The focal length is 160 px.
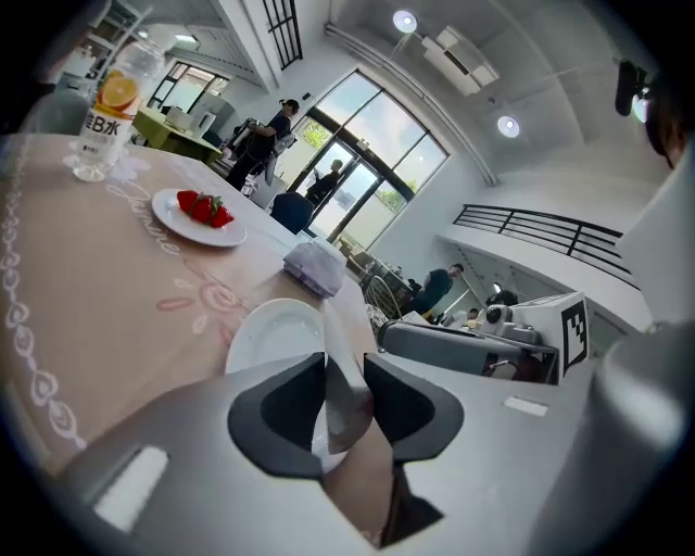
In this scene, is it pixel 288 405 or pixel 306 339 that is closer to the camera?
pixel 288 405

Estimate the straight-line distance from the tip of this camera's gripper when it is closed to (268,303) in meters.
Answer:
0.106

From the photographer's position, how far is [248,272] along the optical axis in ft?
0.653

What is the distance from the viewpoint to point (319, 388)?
8.9 cm

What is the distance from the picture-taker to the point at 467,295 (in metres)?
4.762

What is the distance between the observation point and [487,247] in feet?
9.111

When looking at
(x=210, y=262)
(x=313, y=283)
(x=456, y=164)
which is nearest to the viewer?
(x=210, y=262)

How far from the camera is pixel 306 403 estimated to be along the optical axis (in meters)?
0.075

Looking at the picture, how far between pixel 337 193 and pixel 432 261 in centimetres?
321.8

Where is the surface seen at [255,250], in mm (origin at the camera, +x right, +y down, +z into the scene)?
(-153, -41, 253)

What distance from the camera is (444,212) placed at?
395.7 centimetres

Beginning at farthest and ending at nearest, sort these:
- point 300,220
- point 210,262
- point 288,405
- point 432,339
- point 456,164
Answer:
point 456,164 > point 300,220 > point 210,262 > point 432,339 > point 288,405

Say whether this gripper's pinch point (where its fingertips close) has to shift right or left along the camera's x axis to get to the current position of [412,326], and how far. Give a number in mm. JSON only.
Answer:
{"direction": "right", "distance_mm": 39}

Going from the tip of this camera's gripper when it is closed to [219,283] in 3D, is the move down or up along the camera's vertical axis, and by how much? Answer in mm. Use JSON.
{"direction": "up", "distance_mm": 44}

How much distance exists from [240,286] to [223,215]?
129mm

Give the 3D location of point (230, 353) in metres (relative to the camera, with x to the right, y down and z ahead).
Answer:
(-0.081, 0.055, 0.094)

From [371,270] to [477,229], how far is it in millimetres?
2727

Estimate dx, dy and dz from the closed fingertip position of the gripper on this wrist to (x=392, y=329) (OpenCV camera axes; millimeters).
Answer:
(25, -13, 5)

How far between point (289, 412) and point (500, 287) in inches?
193.27

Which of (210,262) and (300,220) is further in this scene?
(300,220)

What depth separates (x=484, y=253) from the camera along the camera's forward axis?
9.312 feet

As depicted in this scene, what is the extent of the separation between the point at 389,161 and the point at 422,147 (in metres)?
1.059

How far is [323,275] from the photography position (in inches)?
10.33

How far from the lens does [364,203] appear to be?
3.926m

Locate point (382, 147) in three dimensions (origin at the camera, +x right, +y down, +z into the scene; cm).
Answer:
(88.2, -317.5, 341.4)

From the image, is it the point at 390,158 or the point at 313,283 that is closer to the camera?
the point at 313,283
